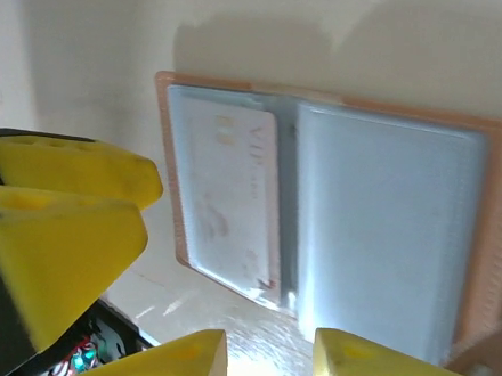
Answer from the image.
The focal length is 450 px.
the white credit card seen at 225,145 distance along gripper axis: 10.4 cm
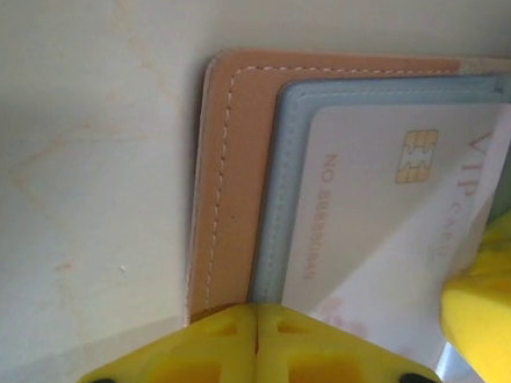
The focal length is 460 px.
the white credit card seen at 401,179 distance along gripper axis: 1.5 cm
